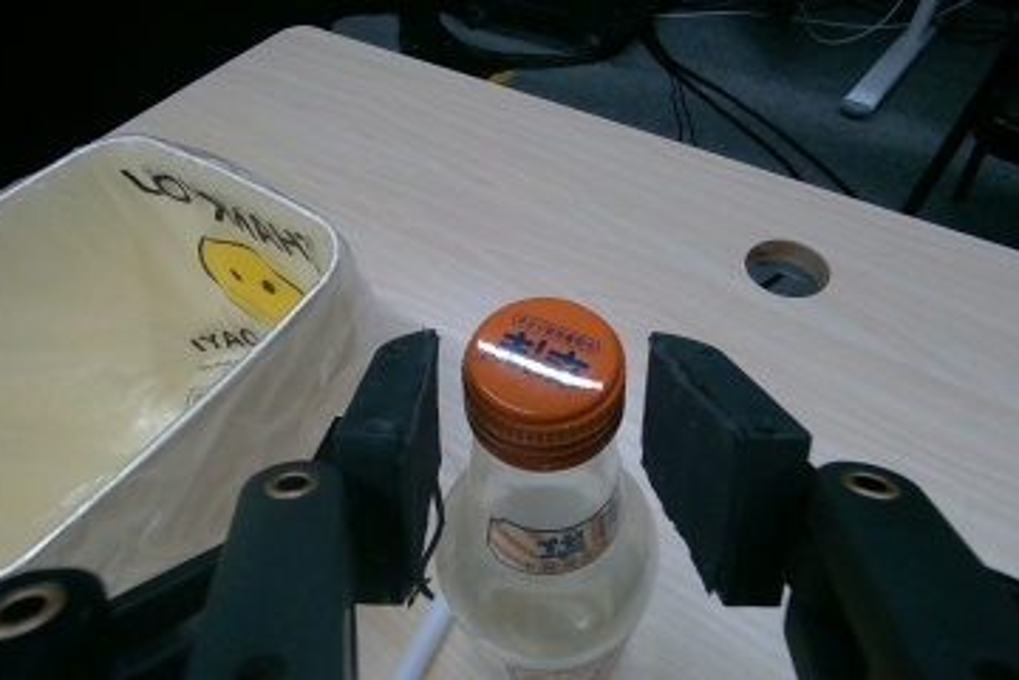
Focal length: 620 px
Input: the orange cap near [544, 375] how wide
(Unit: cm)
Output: Roughly 2.3 centimeters.
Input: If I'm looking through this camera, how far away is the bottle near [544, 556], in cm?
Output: Roughly 11.7 centimeters.
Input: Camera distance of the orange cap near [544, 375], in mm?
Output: Roughly 88 millimeters.
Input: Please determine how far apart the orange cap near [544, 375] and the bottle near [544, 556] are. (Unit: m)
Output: Roughly 0.046 meters.
